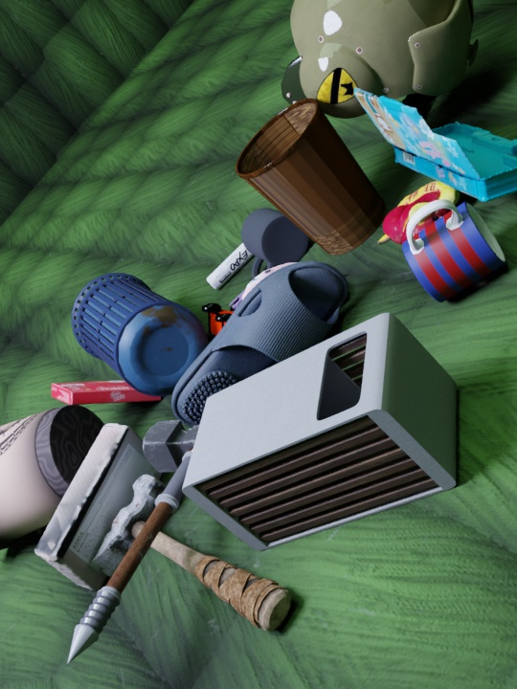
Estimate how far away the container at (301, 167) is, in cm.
113.2
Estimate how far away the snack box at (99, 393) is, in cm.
123.8
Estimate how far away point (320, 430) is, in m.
0.761
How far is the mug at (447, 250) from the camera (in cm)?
88.8
